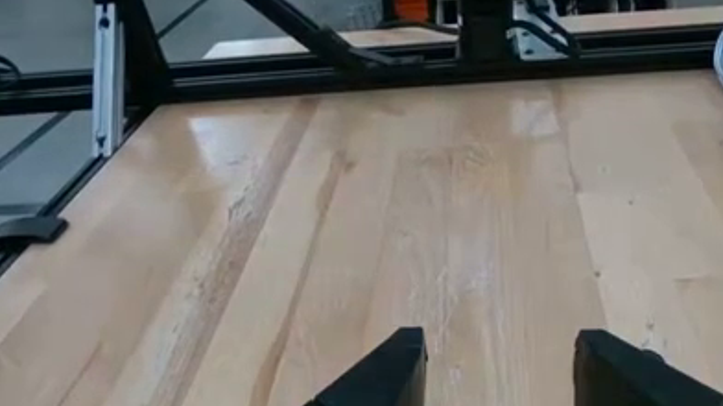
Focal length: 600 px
Determine whether the spot at pixel x=194, y=294 or the spot at pixel x=237, y=220 is closer to the camera.
The spot at pixel x=194, y=294
Given 90 cm, is the spot at pixel x=124, y=148 nearer the camera than that? Return a boolean.
True
What's the distance from my viewpoint to the spot at pixel x=198, y=30?
327.5 cm
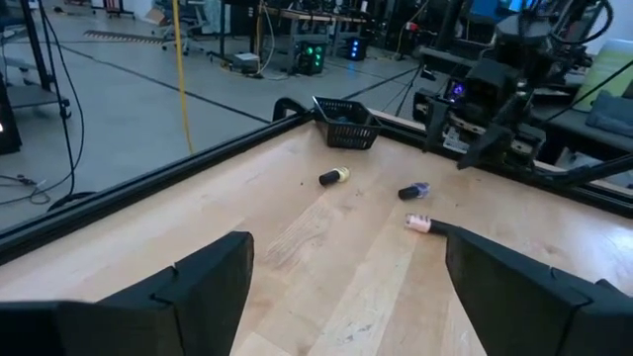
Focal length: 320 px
Determine whether the spot at pixel x=304, y=182 or the spot at pixel x=266, y=39 is closer to the camera.
The spot at pixel x=304, y=182
Given 40 cm, is the spot at pixel x=332, y=126 nearer the camera than that? Return a boolean.
False
What's the distance from my viewpoint to the spot at pixel x=367, y=63?
599.7 cm
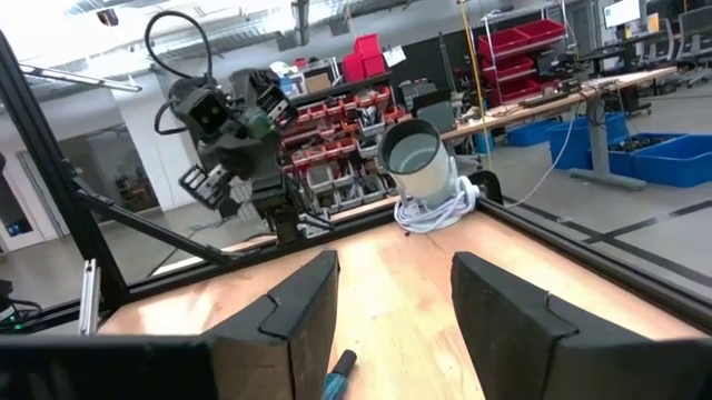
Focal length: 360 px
Determine whether the spot at pixel x=199, y=383 or the spot at pixel x=551, y=208 is closer to the camera.
The spot at pixel x=199, y=383
Given 700 cm, is the spot at pixel x=491, y=85 nearer the camera than that? Return a boolean.
True
What's the distance from my viewpoint to the spot at pixel x=61, y=49?
407.0 cm
